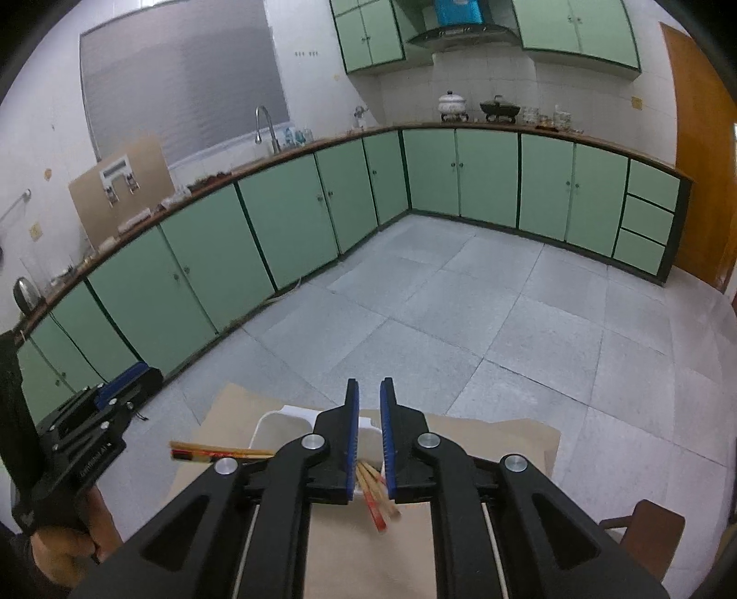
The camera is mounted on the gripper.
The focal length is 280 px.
I need the actual distance from point column 578, row 228 to point column 531, row 309, not the on-screen one. I need it in feet. Format: JSON
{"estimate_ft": 2.6}
Is point column 209, row 429 more in the foreground than point column 209, row 141? Format: JSON
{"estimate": true}
Checking: how far is point column 409, row 130 from point column 209, row 141 in feet? Format: JSON
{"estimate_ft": 4.8}
Less than 8 feet between the lens and point column 481, row 374? Format: JSON
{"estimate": true}
Say the depth of point column 239, row 138. I need it in feet. Format: JSON
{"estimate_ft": 5.1}
